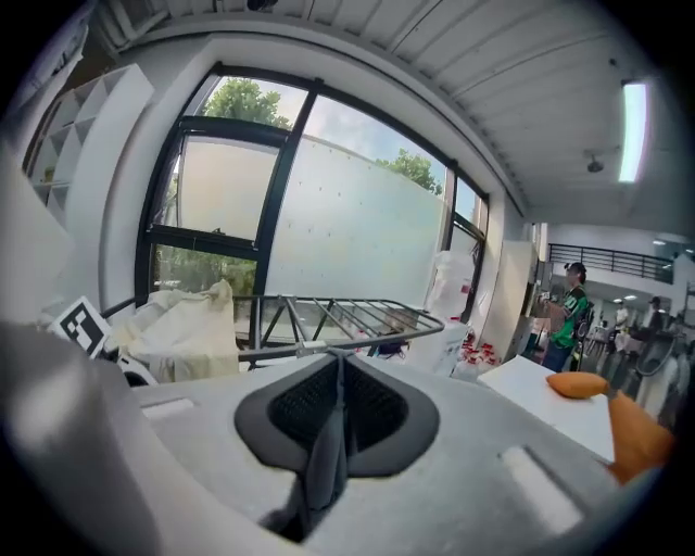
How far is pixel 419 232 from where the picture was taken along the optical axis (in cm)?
152.0

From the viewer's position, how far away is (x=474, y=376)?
1.128 meters

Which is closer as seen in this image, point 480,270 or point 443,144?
point 443,144

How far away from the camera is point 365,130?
1.159m

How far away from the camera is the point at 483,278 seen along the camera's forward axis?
6.146ft

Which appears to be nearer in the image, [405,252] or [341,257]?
[341,257]

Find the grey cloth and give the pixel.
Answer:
[323,462]

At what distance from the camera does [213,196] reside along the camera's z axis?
891 mm

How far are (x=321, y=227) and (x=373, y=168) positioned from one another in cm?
68.5

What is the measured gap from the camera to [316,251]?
118.6 centimetres

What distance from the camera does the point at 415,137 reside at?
4.300 ft

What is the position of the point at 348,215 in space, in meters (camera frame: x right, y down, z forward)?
(0.019, -0.453, 1.229)

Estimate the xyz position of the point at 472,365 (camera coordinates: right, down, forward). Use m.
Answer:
(1.171, 0.842, 1.167)

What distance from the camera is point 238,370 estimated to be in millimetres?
278

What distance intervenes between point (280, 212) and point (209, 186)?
0.570 m

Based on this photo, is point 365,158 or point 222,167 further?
point 365,158

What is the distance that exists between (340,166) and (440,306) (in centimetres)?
129.4

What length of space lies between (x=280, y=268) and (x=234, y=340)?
825 mm
